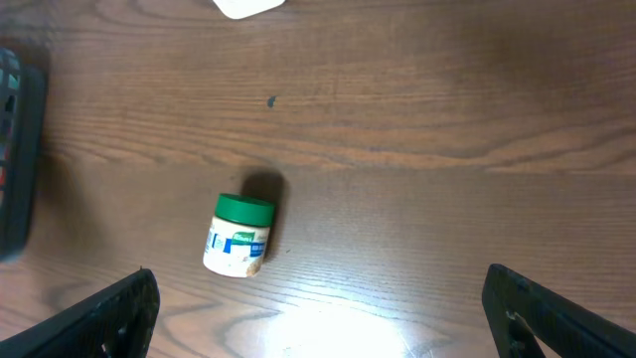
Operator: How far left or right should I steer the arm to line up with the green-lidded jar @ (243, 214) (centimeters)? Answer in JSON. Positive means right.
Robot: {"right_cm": -7.8}
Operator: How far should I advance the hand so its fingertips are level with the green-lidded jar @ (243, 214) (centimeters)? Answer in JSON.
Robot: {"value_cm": 22.9}
